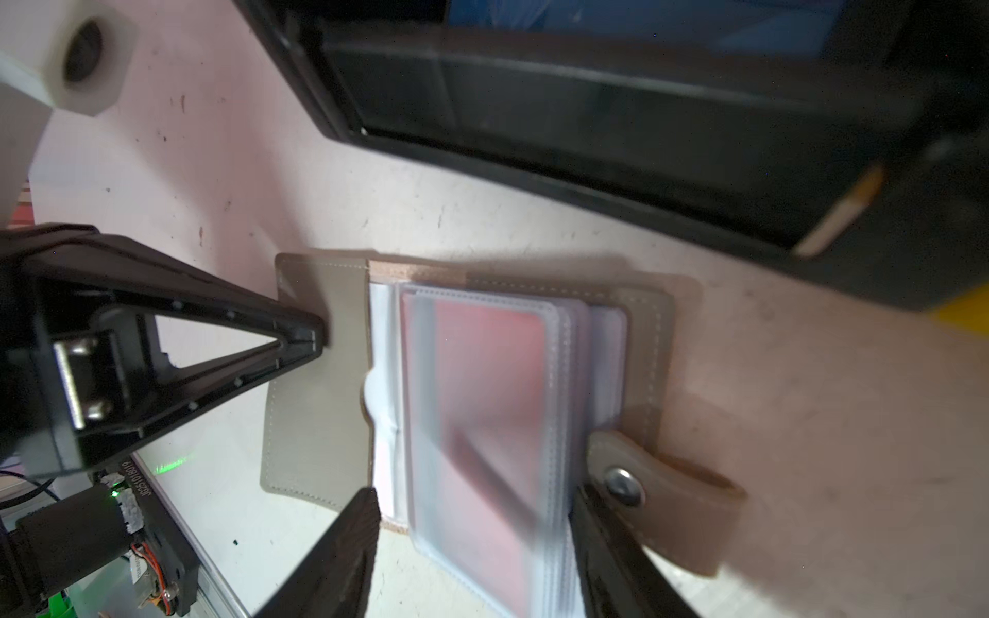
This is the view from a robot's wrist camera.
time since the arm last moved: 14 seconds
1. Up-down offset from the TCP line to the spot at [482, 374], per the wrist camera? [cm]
Up by 2.7 centimeters
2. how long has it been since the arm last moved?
14 seconds
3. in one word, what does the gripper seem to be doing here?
grasping
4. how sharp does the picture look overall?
a bit soft and blurry
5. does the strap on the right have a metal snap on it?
yes, there's a round metal snap on the strap.
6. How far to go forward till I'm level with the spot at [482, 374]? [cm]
Approximately 1.9 centimeters
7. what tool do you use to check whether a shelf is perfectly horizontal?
a spirit level
